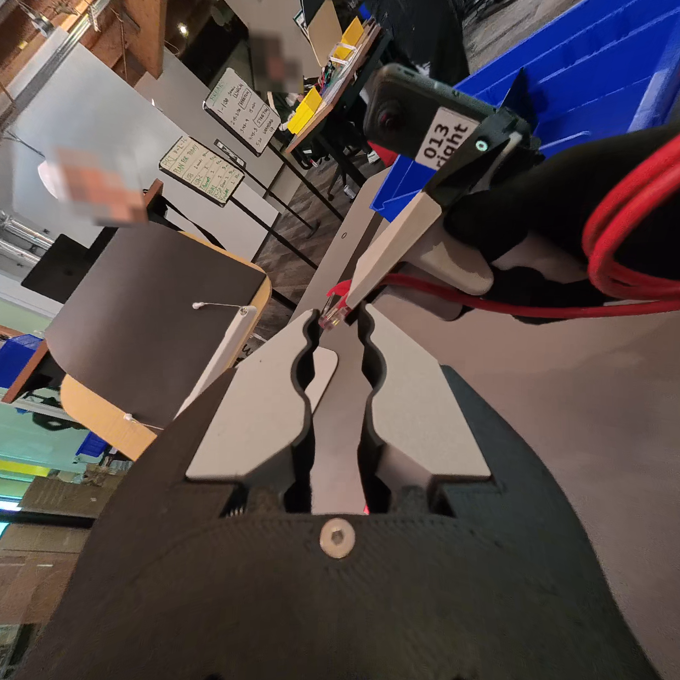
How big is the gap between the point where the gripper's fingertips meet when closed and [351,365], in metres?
0.322

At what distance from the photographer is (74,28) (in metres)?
3.193

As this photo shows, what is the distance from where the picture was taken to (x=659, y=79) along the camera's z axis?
250mm

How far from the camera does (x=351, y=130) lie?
2413 mm

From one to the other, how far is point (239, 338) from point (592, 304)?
1.299ft

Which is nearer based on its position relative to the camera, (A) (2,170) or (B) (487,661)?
(B) (487,661)

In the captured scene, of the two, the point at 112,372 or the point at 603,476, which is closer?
the point at 603,476

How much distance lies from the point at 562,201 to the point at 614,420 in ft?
0.585

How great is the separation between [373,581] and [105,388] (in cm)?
54.3

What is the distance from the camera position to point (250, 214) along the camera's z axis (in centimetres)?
160.3

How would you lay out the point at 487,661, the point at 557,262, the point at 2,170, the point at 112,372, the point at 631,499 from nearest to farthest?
the point at 487,661, the point at 557,262, the point at 631,499, the point at 112,372, the point at 2,170

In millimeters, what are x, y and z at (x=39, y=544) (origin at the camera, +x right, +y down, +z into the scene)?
(-2458, 1671, 2331)

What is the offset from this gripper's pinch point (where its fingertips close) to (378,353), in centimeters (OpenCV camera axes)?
(1.3, 2.0, -5.2)

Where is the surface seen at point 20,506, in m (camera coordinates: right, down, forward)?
(-2.942, 1.535, 2.623)

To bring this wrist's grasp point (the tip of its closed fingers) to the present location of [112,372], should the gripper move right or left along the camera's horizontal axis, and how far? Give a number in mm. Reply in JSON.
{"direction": "left", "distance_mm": 356}

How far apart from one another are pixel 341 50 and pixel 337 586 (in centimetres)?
301.7

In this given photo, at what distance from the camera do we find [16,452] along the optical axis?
3364 millimetres

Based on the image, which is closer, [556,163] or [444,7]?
[556,163]

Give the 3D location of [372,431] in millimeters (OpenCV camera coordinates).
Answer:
(8, 23, 72)

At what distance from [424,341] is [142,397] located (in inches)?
16.59

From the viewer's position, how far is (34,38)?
2.607 m

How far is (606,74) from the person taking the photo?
33.0cm

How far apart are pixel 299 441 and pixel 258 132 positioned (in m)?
1.919

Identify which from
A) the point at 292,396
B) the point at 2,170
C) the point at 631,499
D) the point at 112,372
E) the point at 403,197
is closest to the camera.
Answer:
the point at 292,396

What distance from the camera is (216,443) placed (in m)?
0.069

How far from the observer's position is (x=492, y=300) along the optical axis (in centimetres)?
16.7

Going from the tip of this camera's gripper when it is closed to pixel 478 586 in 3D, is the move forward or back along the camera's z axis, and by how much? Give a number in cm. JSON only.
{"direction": "back", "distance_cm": 10.8}
